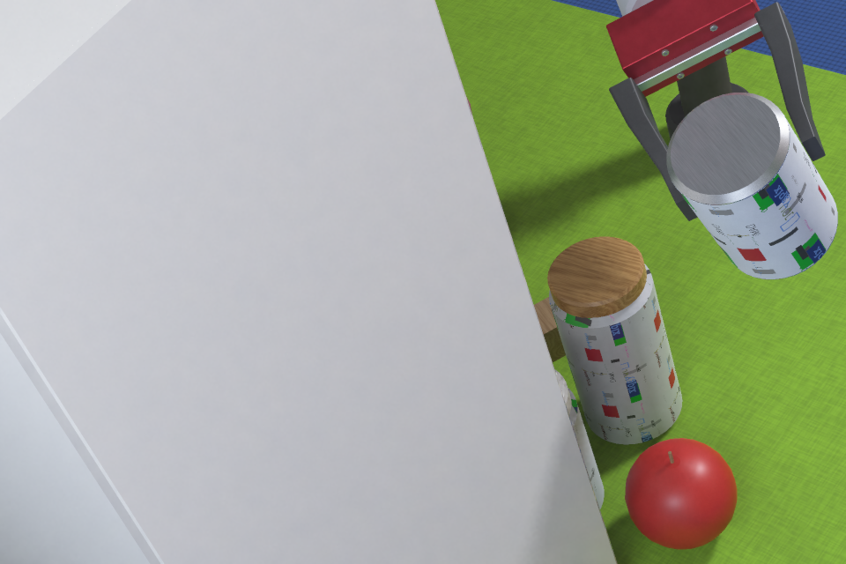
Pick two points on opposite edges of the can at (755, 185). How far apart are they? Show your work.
Actual span: about 7.3 cm
Edge pixels: (703, 224), (804, 149)
Span in the image = sqrt((804 - 703)^2 + (224 - 149)^2) = 126 px
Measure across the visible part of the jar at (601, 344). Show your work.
Actual span: about 7.1 cm
Edge pixels: (566, 355), (663, 325)
Span in the image = sqrt((663 - 566)^2 + (355 - 325)^2) = 102 px
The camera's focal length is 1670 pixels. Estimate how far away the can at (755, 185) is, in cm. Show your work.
Distance = focal length * actual span / span in the image = 1670 * 7.3 / 126 = 96.8 cm
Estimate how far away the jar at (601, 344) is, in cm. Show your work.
Distance = focal length * actual span / span in the image = 1670 * 7.1 / 102 = 116.2 cm
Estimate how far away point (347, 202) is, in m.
0.78
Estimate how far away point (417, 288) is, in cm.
84.6
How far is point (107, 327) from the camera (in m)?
0.68
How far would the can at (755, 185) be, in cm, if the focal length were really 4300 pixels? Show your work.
Distance = focal length * actual span / span in the image = 4300 * 7.3 / 126 = 249.1 cm
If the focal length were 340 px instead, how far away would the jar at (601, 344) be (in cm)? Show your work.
Distance = focal length * actual span / span in the image = 340 * 7.1 / 102 = 23.7 cm
